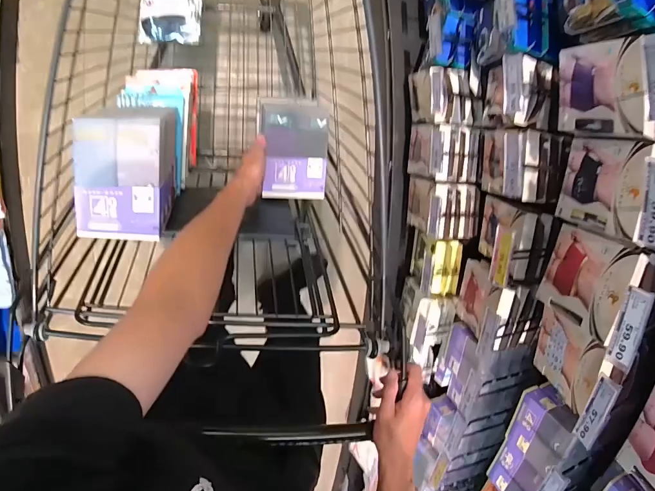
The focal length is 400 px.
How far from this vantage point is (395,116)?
1.166 m

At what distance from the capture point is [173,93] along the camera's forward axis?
0.609 m

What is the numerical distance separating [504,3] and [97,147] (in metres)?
0.694

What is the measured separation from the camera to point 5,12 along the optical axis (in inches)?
31.63

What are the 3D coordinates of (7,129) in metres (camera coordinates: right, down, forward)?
(-0.983, -0.370, 0.903)

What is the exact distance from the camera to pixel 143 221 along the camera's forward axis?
0.451 metres

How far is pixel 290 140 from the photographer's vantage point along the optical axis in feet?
2.175

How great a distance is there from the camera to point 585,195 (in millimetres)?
526

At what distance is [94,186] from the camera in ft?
1.368

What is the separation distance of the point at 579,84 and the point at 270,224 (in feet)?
1.948

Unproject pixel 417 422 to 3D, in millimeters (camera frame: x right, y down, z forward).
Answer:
(115, 205, 427)

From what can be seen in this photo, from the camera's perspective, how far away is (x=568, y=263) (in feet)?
1.871

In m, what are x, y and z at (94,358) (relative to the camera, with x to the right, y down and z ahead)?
(-0.157, 0.082, 0.232)

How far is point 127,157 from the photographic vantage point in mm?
417
